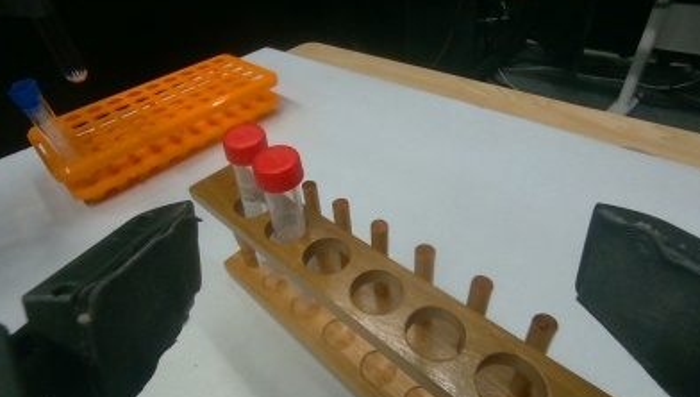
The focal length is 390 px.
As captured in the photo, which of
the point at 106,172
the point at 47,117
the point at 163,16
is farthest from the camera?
the point at 163,16

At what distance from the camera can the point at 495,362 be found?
14.2 centimetres

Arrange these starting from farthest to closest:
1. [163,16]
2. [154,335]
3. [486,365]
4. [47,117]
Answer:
[163,16] > [47,117] > [486,365] > [154,335]

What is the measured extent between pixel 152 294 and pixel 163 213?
0.057 ft

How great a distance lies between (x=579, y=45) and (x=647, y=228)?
1727 mm

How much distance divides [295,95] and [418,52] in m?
1.226

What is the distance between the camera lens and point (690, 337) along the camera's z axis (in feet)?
0.212

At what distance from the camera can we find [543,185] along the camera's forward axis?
32.9 cm

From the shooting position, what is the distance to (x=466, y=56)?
1602 millimetres

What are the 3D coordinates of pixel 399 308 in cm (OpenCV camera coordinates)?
(2.0, 4.4, 15.7)

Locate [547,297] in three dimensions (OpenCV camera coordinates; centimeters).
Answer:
(12.6, 6.3, 24.9)

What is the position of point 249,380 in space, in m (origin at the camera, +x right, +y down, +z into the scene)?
(-0.059, 0.106, 0.228)

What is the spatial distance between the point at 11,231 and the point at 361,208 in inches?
12.64

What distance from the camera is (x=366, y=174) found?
14.33 inches

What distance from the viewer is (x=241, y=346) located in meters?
0.245

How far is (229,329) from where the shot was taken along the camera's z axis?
0.835ft

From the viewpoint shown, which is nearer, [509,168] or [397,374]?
[397,374]

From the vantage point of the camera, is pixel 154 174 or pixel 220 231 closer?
pixel 220 231

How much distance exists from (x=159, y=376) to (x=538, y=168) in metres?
0.332

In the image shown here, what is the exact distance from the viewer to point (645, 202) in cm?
30.2

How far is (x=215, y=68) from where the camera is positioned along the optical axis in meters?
0.478

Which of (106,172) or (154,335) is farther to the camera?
(106,172)
